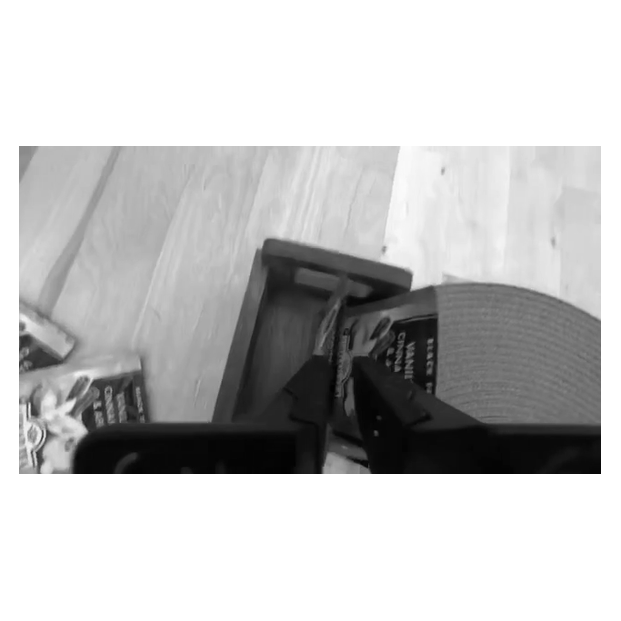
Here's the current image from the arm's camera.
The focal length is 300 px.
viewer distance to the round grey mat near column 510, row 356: 0.202 m.
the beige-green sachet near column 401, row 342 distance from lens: 0.128 m.
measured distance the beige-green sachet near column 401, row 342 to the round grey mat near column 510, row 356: 0.123 m.
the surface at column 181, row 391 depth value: 0.173 m.
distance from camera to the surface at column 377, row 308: 0.145 m.
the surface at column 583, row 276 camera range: 0.223 m.
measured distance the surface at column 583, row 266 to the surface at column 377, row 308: 0.195 m.
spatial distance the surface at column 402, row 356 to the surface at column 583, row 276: 0.199 m.
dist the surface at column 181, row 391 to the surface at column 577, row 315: 0.276 m.
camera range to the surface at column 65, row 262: 0.179 m.
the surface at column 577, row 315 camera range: 0.215 m.
